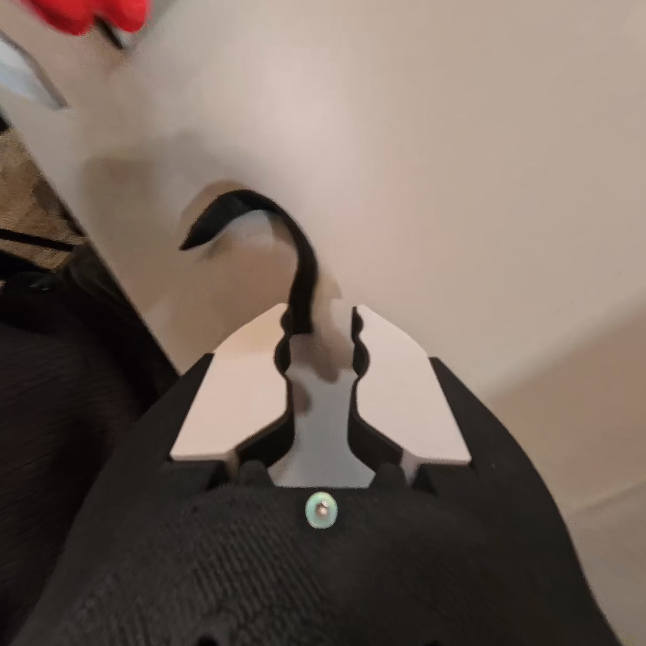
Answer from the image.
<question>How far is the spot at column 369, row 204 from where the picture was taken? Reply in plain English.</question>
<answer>From the viewpoint of this photo, the spot at column 369, row 204 is 161 mm away.</answer>
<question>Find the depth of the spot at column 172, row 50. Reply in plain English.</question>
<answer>From where the picture was taken, the spot at column 172, row 50 is about 187 mm away.</answer>
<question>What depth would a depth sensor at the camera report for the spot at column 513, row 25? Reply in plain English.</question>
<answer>The estimated depth of the spot at column 513, row 25 from the camera is 148 mm.</answer>
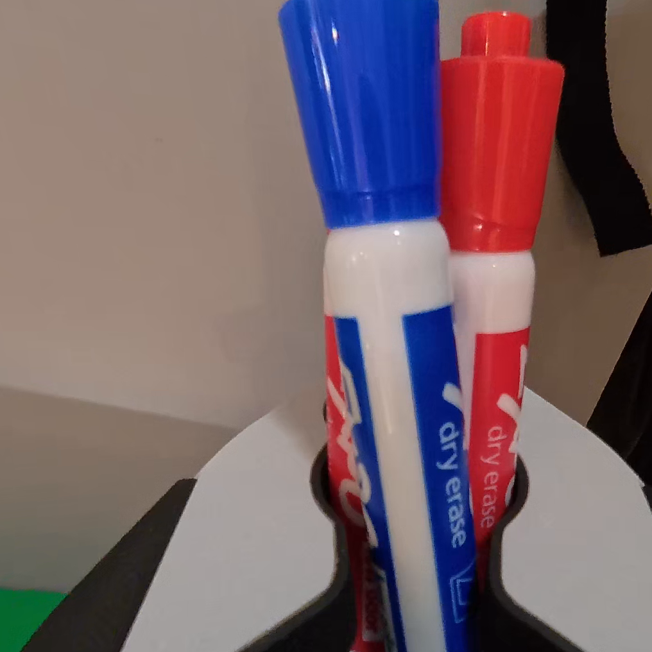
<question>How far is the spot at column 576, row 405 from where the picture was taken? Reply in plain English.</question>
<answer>From the viewpoint of this photo, the spot at column 576, row 405 is 209 mm away.</answer>
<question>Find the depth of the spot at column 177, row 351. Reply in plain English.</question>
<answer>From where the picture was taken, the spot at column 177, row 351 is about 200 mm away.</answer>
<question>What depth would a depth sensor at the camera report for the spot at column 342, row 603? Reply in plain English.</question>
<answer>The estimated depth of the spot at column 342, row 603 from the camera is 69 mm.</answer>
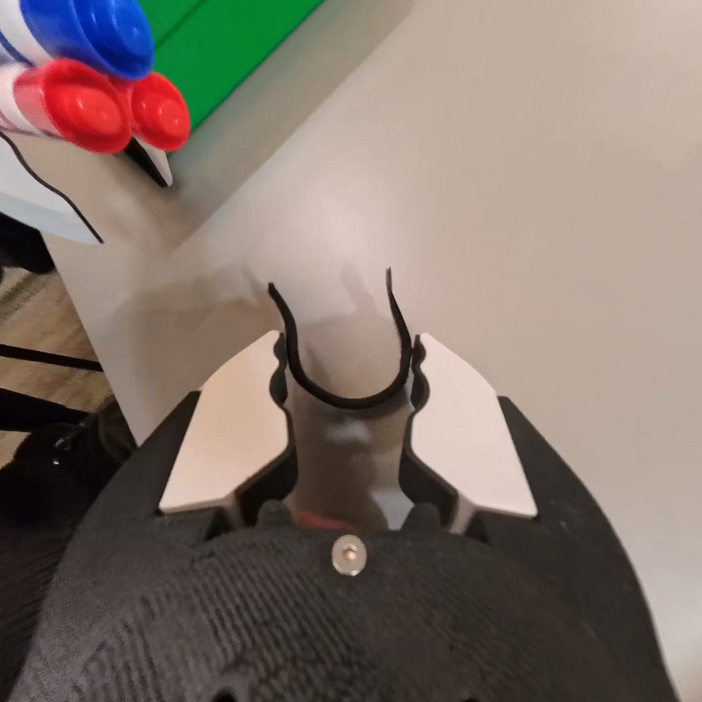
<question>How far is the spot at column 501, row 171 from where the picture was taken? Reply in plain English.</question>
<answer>From the viewpoint of this photo, the spot at column 501, row 171 is 168 mm away.</answer>
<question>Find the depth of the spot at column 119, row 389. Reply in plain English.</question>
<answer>From where the picture was taken, the spot at column 119, row 389 is about 194 mm away.</answer>
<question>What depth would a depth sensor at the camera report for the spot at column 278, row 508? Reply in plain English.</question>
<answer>The estimated depth of the spot at column 278, row 508 from the camera is 60 mm.</answer>
